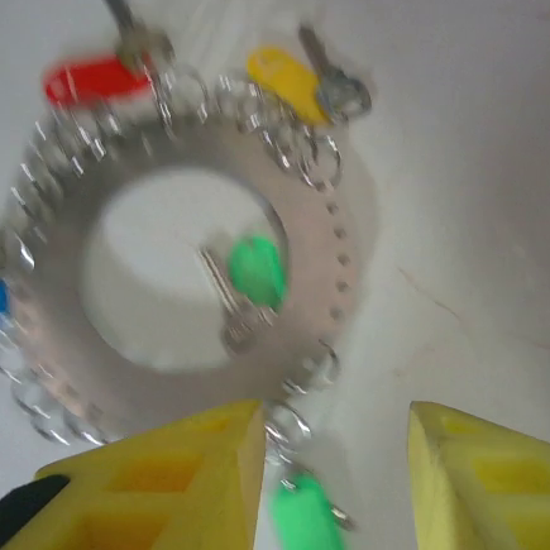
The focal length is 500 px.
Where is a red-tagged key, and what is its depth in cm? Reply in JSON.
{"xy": [96, 79], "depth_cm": 22.2}
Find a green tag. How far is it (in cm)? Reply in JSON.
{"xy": [306, 525], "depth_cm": 19.1}
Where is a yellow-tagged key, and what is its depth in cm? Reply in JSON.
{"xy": [273, 68], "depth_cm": 23.0}
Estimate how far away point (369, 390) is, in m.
0.206
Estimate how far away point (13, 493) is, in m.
0.061
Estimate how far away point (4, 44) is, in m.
0.225
